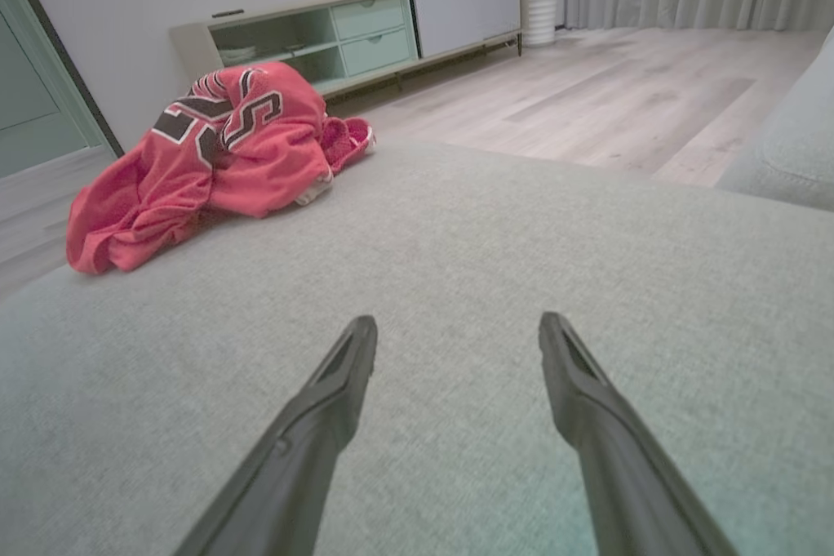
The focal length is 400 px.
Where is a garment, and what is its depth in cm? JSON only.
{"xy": [232, 154], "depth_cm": 33.4}
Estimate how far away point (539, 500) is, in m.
0.125
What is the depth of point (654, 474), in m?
0.063
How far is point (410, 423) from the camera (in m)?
0.155
